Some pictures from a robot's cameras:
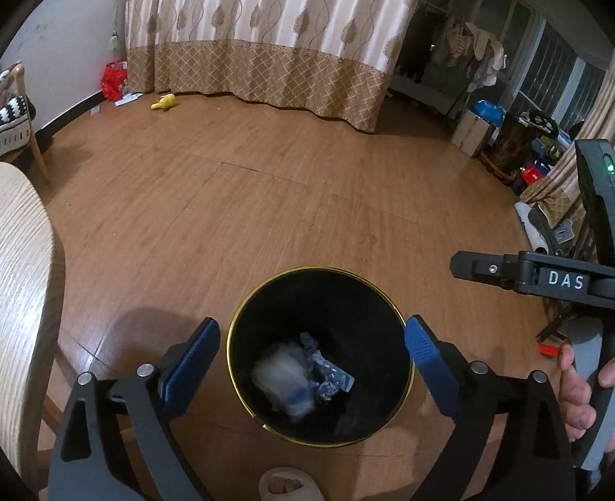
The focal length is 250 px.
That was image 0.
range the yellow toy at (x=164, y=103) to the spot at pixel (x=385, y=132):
1.432 m
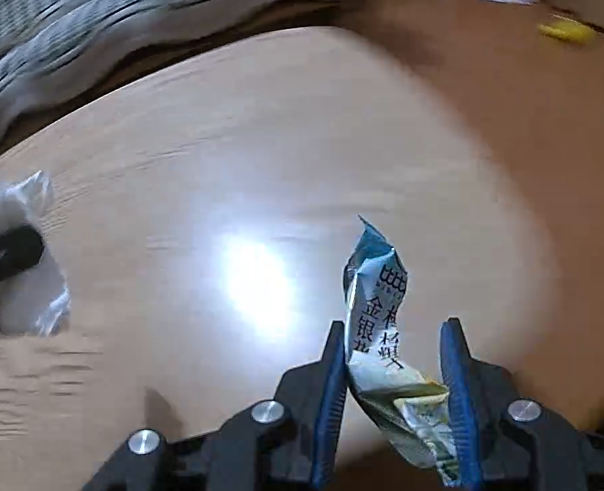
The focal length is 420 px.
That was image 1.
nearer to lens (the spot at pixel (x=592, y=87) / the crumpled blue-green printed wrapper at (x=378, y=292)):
The crumpled blue-green printed wrapper at (x=378, y=292)
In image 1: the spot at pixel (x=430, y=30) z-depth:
1.406 m
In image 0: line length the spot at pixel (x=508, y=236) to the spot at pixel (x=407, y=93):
2.024 m
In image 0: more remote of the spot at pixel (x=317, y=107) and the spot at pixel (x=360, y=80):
The spot at pixel (x=317, y=107)
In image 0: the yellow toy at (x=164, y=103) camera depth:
1.093 m
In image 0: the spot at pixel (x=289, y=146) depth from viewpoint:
1.023 m
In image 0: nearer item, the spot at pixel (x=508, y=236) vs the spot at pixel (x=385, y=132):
The spot at pixel (x=508, y=236)
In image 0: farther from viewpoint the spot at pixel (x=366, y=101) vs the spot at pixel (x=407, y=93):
The spot at pixel (x=407, y=93)
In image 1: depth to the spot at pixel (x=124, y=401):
0.215 m
